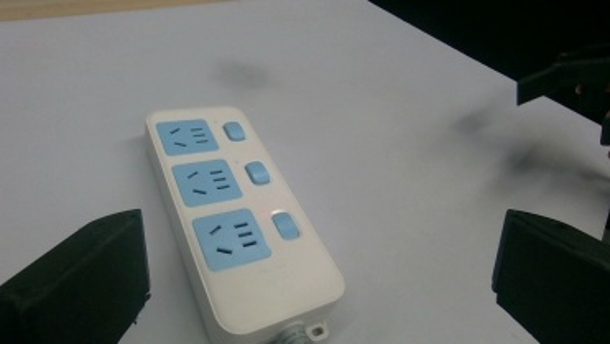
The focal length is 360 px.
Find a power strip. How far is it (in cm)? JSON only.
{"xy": [267, 280], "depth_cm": 17.8}
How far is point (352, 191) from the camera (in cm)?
28.1
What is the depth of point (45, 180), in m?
0.221
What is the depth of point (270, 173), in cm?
23.1
